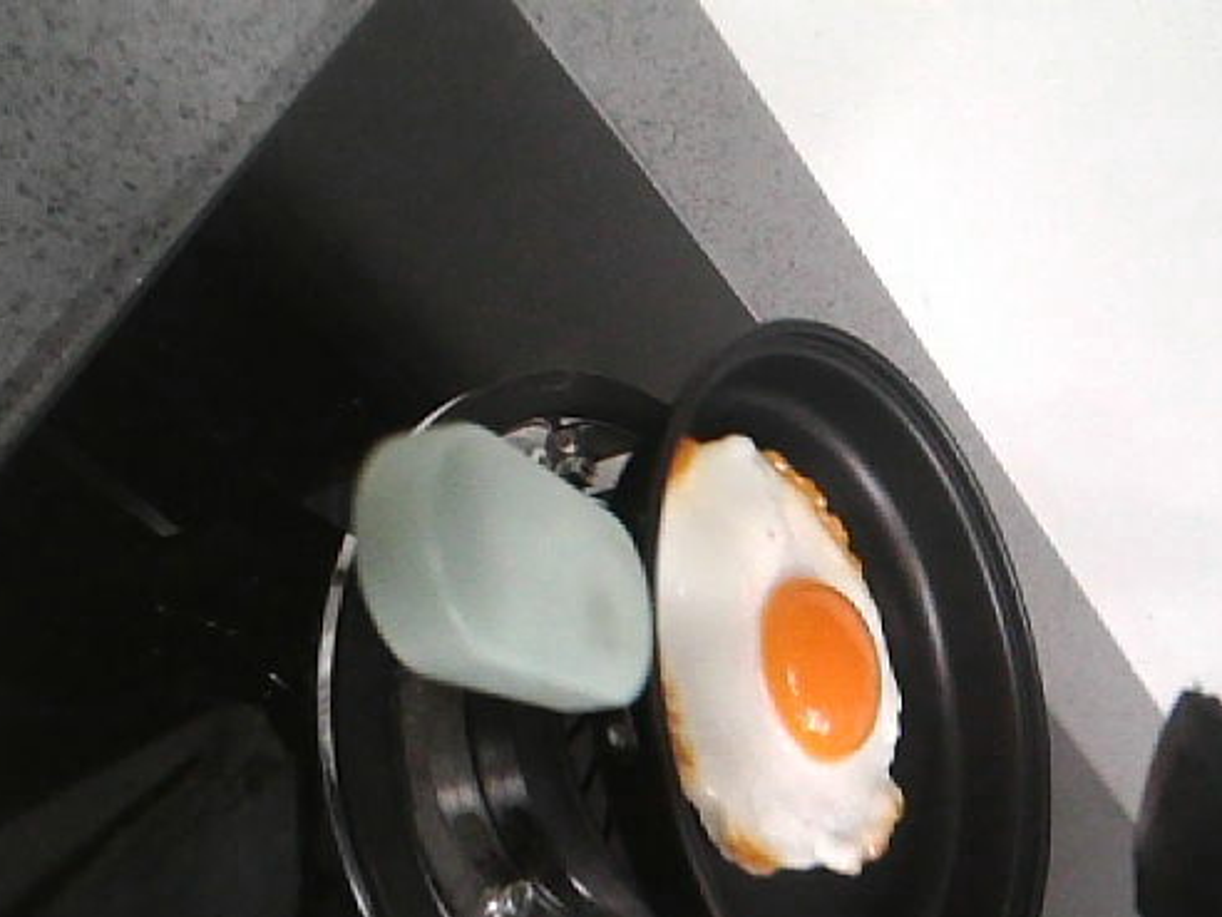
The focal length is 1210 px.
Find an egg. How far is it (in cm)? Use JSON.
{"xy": [781, 689], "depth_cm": 26.5}
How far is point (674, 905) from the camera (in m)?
0.22
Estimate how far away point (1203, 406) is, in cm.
53.9
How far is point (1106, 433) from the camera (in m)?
0.56
